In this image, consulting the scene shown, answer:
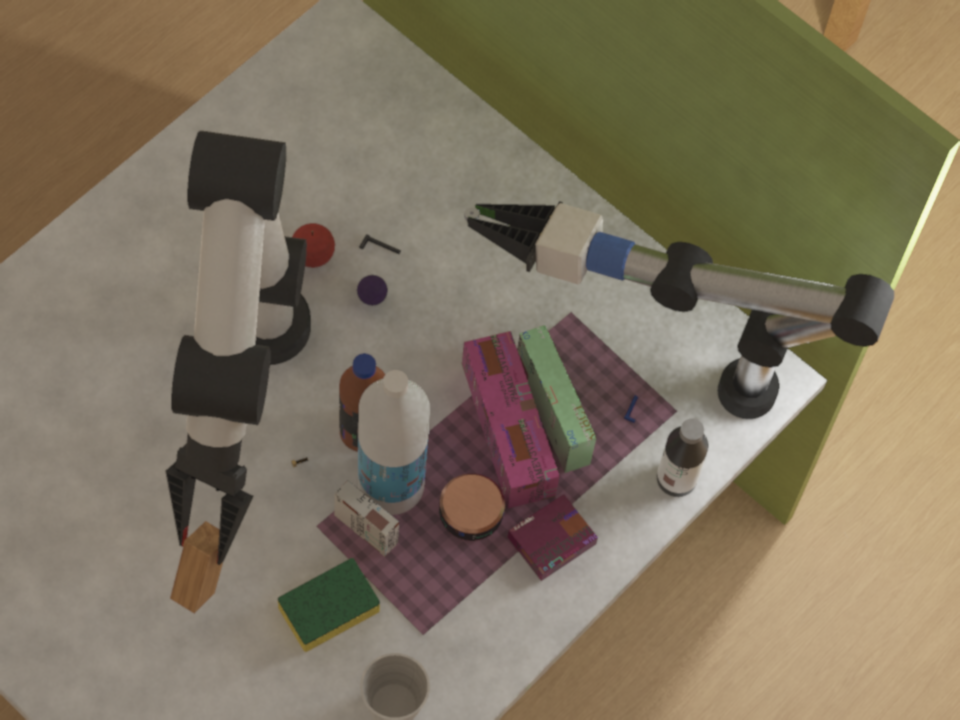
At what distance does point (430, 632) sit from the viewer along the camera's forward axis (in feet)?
9.86

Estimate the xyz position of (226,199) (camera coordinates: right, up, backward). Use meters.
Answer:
(-0.281, 0.178, -2.592)

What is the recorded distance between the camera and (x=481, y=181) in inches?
130.32

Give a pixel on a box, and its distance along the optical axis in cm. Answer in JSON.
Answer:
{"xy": [366, 518], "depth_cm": 298.9}

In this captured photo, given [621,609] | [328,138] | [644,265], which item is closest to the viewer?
[644,265]

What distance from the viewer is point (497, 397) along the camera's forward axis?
10.111 ft

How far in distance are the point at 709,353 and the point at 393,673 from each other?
0.64 metres

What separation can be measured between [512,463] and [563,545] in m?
0.13

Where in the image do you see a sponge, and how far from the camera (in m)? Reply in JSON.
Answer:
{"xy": [328, 604], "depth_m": 2.977}

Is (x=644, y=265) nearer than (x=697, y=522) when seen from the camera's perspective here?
Yes

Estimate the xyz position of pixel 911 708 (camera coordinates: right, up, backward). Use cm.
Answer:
(67.1, -54.2, -363.0)

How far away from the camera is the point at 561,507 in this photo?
10.042 feet

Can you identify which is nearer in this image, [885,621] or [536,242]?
[536,242]

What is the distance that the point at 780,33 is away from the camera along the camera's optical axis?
282.4 centimetres

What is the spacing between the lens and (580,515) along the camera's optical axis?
3057mm

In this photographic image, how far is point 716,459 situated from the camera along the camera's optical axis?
3135mm

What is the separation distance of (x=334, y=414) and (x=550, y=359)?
0.30m

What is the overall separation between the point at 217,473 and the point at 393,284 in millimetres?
614

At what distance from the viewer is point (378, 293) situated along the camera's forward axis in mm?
3180
